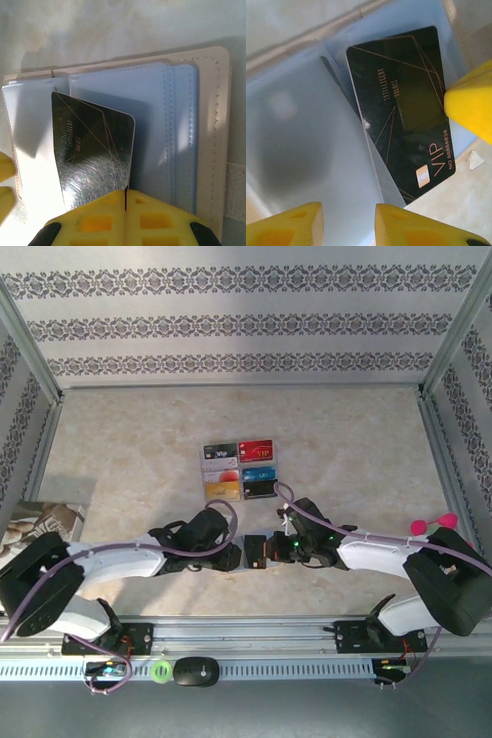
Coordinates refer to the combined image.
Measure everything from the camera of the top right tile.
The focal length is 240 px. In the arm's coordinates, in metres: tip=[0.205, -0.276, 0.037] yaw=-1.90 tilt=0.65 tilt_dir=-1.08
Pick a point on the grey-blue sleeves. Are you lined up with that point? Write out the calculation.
Grey-blue sleeves: pixel (278, 144)
Where the gripper would land, going straight down: (329, 201)
Gap right in the image ~ -0.023 m
Gap up in the image ~ 0.027 m
Image right, in the arm's axes = (cos(yaw), sin(yaw)) = (cos(-1.90), sin(-1.90)) = (-0.323, -0.946)
Image up, in the arm's axes = (-sin(yaw), cos(yaw)) = (0.946, -0.323)
Move = gap right * image right + gap up * image up = -0.023 * (-0.323, -0.946) + 0.027 * (0.946, -0.323) = (0.033, 0.013) m
New position = tip + move = (0.205, -0.276) + (0.033, 0.013) = (0.238, -0.263) m
Length of the move = sqrt(0.033**2 + 0.013**2) = 0.035 m
Lined up (within 0.02 m)? 0.035 >= 0.02, so no
